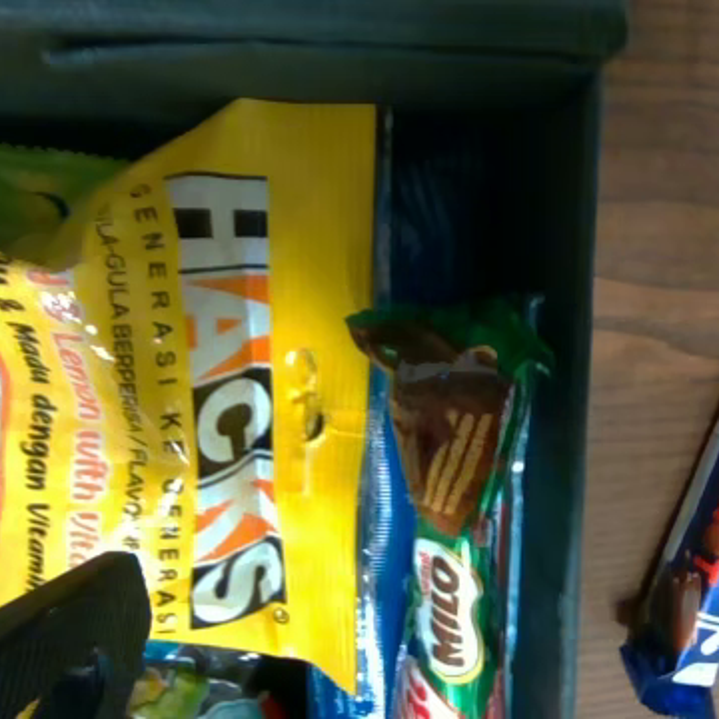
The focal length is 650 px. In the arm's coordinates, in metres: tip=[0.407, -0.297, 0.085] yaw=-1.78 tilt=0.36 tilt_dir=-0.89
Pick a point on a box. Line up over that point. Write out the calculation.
Box: at (98, 76)
Going straight down, the gripper lands at: (391, 498)
Offset right in the picture: about -0.046 m
Offset up in the picture: about 0.075 m
Picture right, in the arm's axes = (cos(yaw), sin(yaw)) = (cos(-1.78), sin(-1.78)) = (-0.208, -0.978)
Picture up, in the arm's axes = (-sin(yaw), cos(yaw)) = (0.978, -0.208)
Move = offset right * picture right + offset up * picture up = -0.046 * (-0.208, -0.978) + 0.075 * (0.978, -0.208) = (0.083, 0.029) m
New position = tip + move = (0.407, -0.297) + (0.083, 0.029) = (0.490, -0.268) m
Distance to move = sqrt(0.083^2 + 0.029^2) = 0.088 m
Already lined up (within 0.02 m)? 0.088 >= 0.02, so no
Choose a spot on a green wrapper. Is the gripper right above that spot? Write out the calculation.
Green wrapper: at (462, 356)
Going straight down, the gripper lands at: (391, 498)
Offset right in the picture: about 0.012 m
Offset up in the picture: about 0.030 m
Picture right, in the arm's axes = (cos(yaw), sin(yaw)) = (cos(-1.78), sin(-1.78)) = (-0.208, -0.978)
Picture up, in the arm's axes = (-sin(yaw), cos(yaw)) = (0.978, -0.208)
Move = offset right * picture right + offset up * picture up = 0.012 * (-0.208, -0.978) + 0.030 * (0.978, -0.208) = (0.027, -0.018) m
New position = tip + move = (0.407, -0.297) + (0.027, -0.018) = (0.434, -0.315) m
Distance to move = sqrt(0.027^2 + (-0.018)^2) = 0.032 m
Lined up (within 0.02 m)? 0.032 >= 0.02, so no
